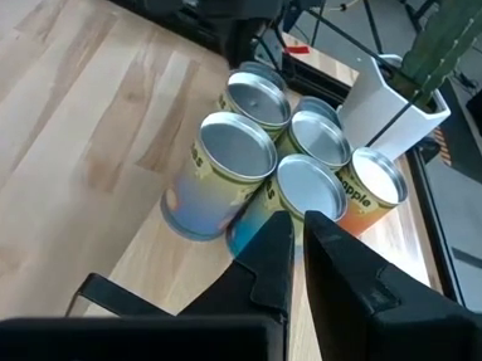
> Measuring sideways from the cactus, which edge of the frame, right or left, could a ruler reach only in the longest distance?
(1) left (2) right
(1)
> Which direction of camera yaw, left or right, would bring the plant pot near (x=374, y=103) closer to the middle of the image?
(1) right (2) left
(1)
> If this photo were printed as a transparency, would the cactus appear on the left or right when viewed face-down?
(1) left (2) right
(1)
